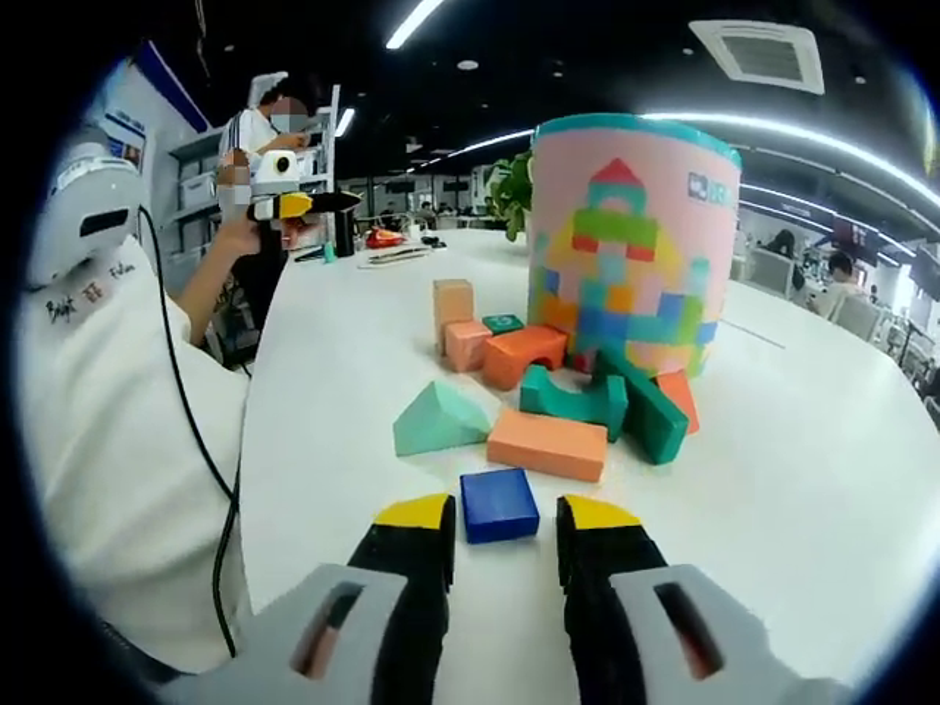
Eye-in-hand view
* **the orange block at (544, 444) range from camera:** 15cm
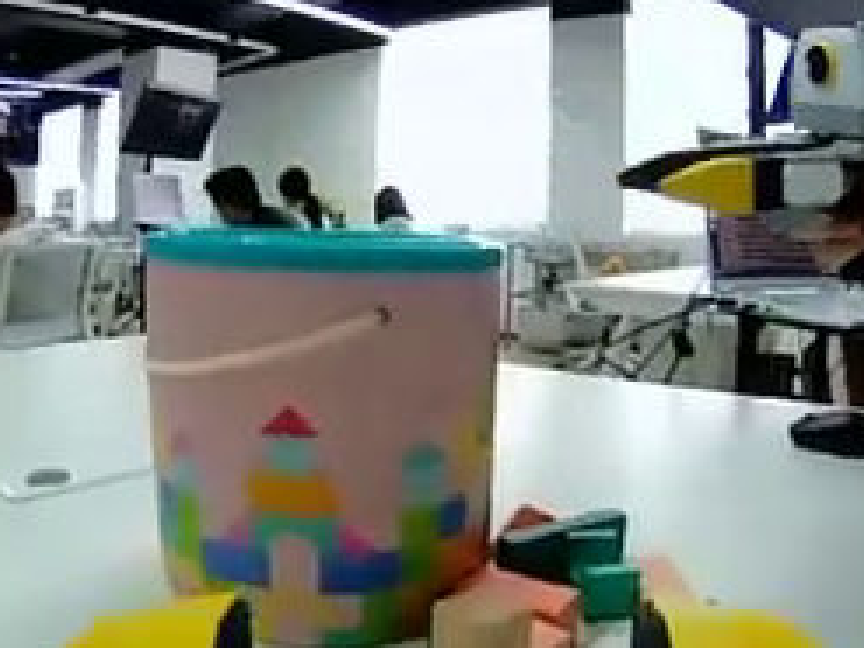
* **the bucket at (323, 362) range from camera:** 32cm
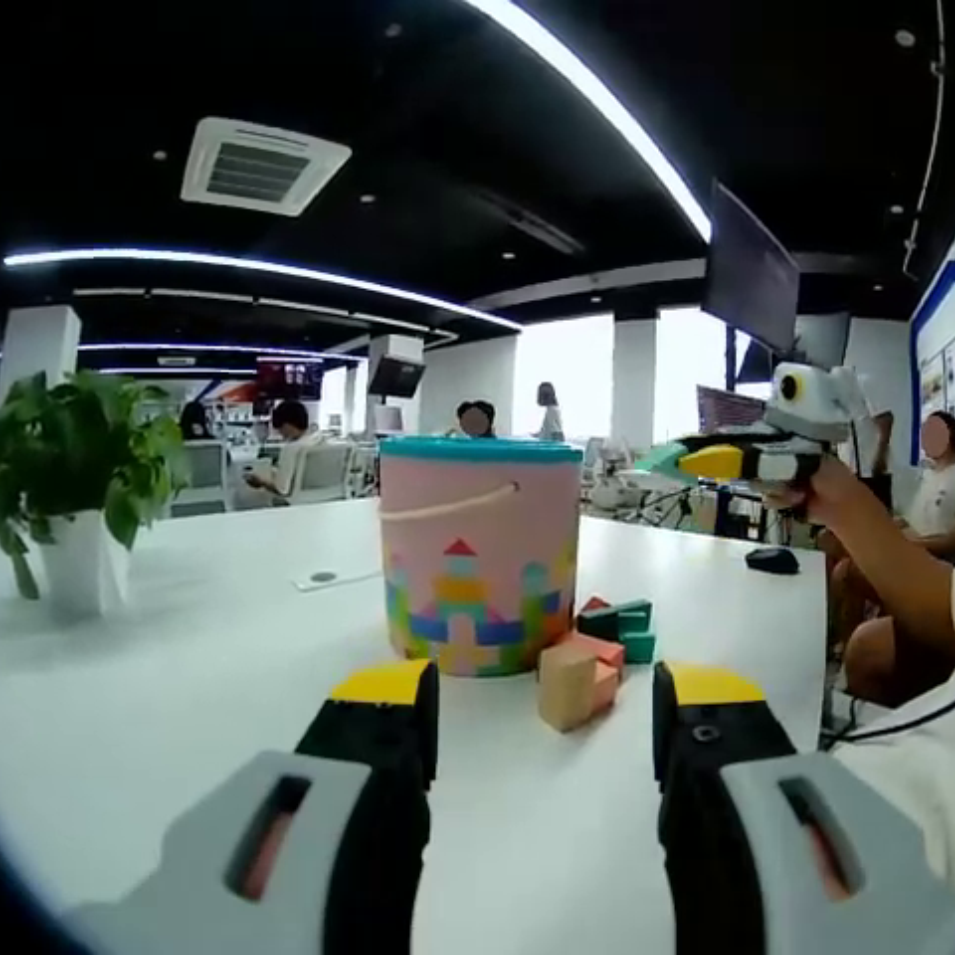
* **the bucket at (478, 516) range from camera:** 32cm
